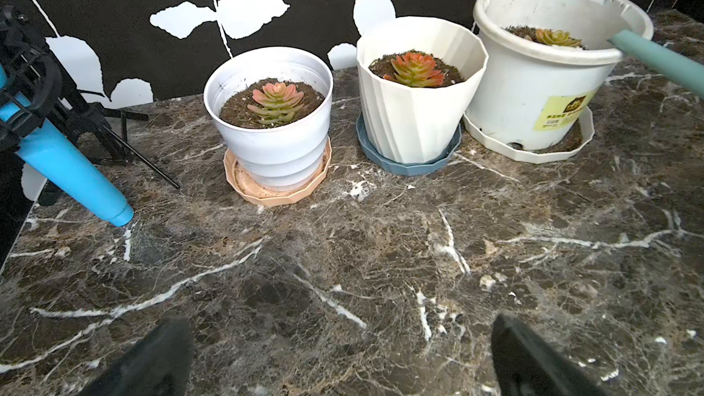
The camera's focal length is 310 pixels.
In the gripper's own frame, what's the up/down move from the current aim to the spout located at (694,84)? up 3 centimeters
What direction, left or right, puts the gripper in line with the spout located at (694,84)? right
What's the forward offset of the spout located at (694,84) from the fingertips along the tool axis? approximately 17 centimeters
